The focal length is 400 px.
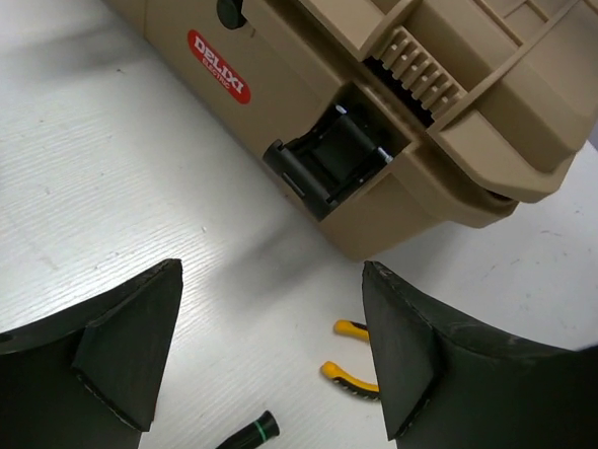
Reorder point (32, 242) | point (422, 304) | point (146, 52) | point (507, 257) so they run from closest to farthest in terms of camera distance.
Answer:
point (422, 304)
point (32, 242)
point (146, 52)
point (507, 257)

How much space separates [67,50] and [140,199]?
0.166m

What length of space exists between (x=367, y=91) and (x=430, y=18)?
0.045 m

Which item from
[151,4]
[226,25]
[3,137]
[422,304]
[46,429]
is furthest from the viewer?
[151,4]

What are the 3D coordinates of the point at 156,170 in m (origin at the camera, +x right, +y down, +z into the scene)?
(-0.127, -0.048, 0.349)

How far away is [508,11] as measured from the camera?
8.86 inches

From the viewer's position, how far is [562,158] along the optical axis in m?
0.201

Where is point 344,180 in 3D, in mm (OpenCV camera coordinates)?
(23, -23, 207)

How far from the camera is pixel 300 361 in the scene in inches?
13.03

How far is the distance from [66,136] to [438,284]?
38.0 cm

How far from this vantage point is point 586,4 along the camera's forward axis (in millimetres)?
277

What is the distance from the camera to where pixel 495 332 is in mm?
83

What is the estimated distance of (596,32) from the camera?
10.38 inches

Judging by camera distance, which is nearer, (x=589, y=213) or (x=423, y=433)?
(x=423, y=433)

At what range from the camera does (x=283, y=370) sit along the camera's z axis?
1.061ft

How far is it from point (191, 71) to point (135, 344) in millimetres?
319

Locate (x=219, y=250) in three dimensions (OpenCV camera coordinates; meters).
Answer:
(-0.069, 0.023, 0.342)

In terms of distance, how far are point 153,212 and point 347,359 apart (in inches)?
8.24

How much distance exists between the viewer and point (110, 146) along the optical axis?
34.1cm

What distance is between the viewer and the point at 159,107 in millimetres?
374

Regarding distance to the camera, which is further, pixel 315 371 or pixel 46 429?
pixel 315 371

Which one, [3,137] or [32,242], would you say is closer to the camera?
[32,242]

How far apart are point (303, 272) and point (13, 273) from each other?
0.228 m
